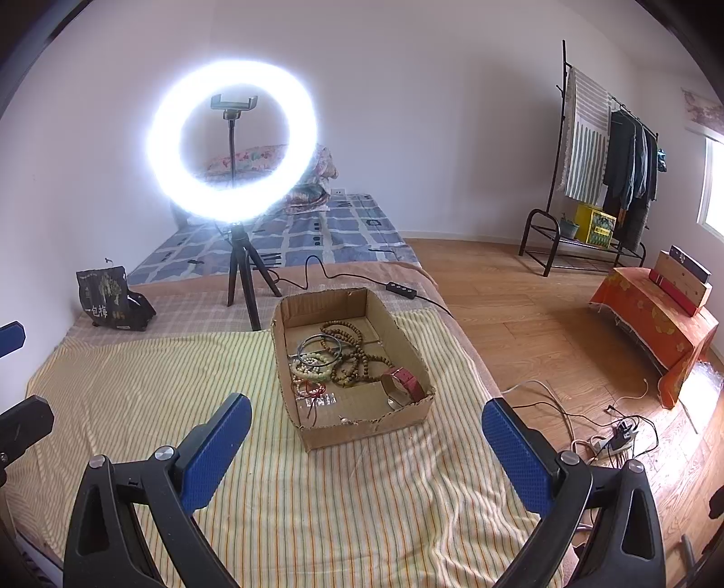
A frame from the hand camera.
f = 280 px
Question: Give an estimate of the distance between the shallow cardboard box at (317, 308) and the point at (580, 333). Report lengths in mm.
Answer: About 1259mm

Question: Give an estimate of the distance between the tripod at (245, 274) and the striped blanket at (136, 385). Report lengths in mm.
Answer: About 289mm

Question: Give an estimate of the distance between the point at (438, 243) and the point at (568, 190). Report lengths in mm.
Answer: About 1011mm

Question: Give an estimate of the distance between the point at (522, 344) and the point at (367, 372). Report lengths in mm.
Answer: About 860mm

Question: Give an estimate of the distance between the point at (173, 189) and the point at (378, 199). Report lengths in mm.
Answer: About 1514mm

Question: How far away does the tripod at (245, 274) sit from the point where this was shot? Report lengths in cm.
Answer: About 46.6cm

